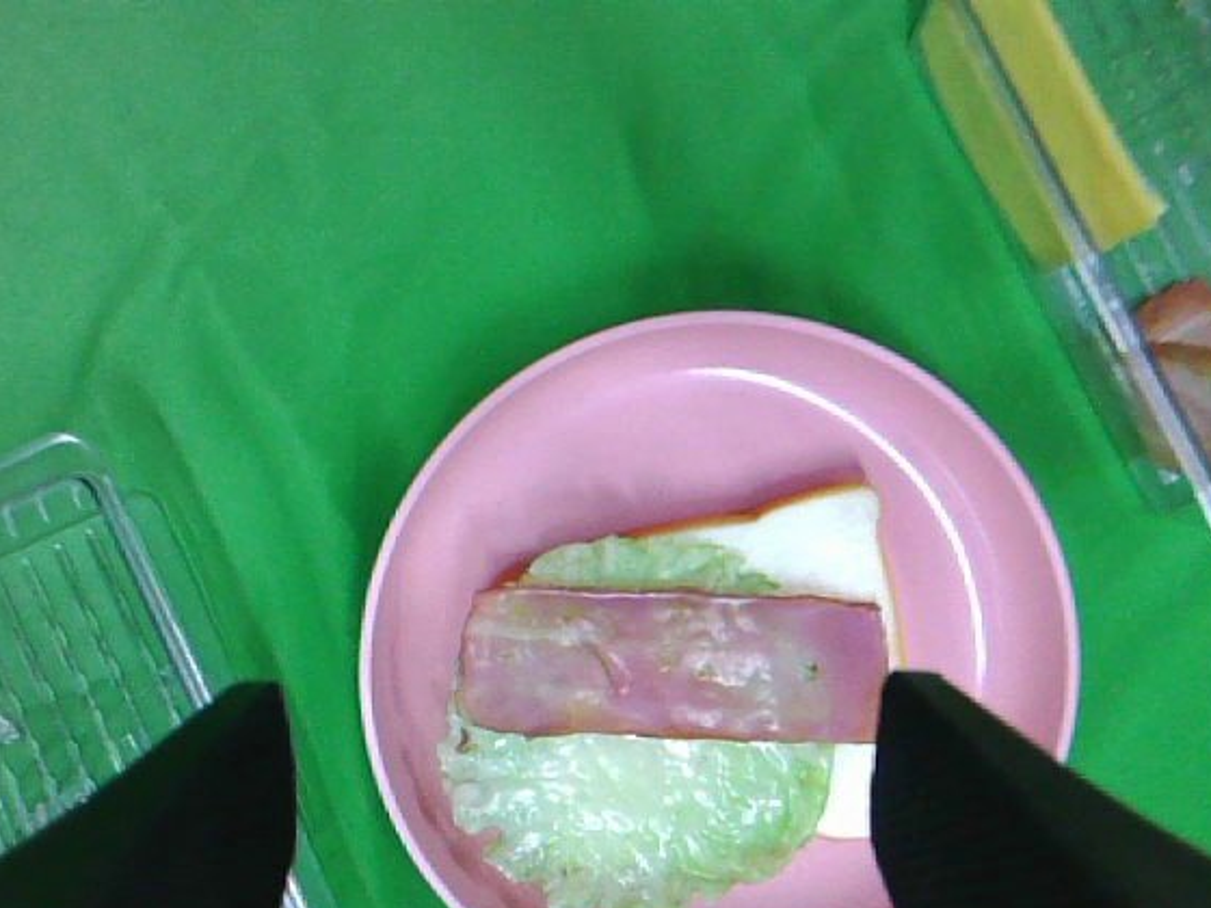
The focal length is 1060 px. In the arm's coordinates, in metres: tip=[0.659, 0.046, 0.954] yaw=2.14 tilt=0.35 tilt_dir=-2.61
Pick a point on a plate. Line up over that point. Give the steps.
Plate: at (682, 416)
Spot straight below the gripper: (554, 569)
Error right in the picture ≈ 0.039 m
Error up in the picture ≈ 0.046 m
Picture right, in the arm's axes = (cos(yaw), sin(yaw)) = (cos(2.14), sin(2.14)) = (-0.539, 0.842)
Picture up, in the arm's axes = (-sin(yaw), cos(yaw)) = (-0.842, -0.539)
Move = error right · picture right + error up · picture up = 0.039 · (-0.539, 0.842) + 0.046 · (-0.842, -0.539) = (-0.060, 0.008) m
New position = tip + move = (0.659, 0.046) + (-0.060, 0.008) = (0.599, 0.054) m
Distance to move = √((-0.060)² + 0.008²) = 0.061 m
Already lined up (within 0.02 m)? 0.061 ≥ 0.02, so no
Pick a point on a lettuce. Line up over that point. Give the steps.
Lettuce: at (630, 826)
Spot straight below the gripper: (554, 569)
Error right in the picture ≈ 0.024 m
Error up in the picture ≈ -0.076 m
Picture right, in the arm's axes = (cos(yaw), sin(yaw)) = (cos(2.14), sin(2.14)) = (-0.539, 0.842)
Picture up, in the arm's axes = (-sin(yaw), cos(yaw)) = (-0.842, -0.539)
Move = error right · picture right + error up · picture up = 0.024 · (-0.539, 0.842) + (-0.076) · (-0.842, -0.539) = (0.051, 0.061) m
New position = tip + move = (0.659, 0.046) + (0.051, 0.061) = (0.710, 0.107) m
Distance to move = √(0.051² + 0.061²) = 0.080 m
Already lined up (within 0.02 m)? 0.080 ≥ 0.02, so no
